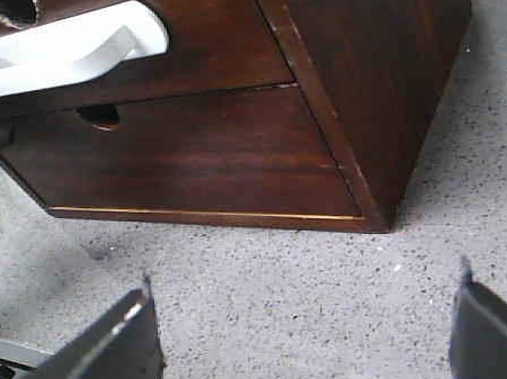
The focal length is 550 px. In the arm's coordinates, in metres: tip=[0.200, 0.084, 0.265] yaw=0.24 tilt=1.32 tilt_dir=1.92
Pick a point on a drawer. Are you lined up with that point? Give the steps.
Drawer: pixel (247, 152)
Where the gripper would land if lowered straight down: below the picture
Gap right in the picture ≈ -0.064 m
Gap up in the picture ≈ 0.200 m
Picture right, in the arm's axes = (cos(yaw), sin(yaw)) = (cos(0.24), sin(0.24)) = (0.971, 0.238)
Picture up, in the arm's axes = (-sin(yaw), cos(yaw)) = (-0.238, 0.971)
Move = gap right × picture right + gap up × picture up = -0.064 × (0.971, 0.238) + 0.200 × (-0.238, 0.971) = (-0.110, 0.179) m
New position = tip + move = (0.200, 0.084) + (-0.110, 0.179) = (0.090, 0.263) m
Distance to move = √((-0.110)² + 0.179²) = 0.210 m
Lined up (within 0.02 m)? 0.210 ≥ 0.02, so no
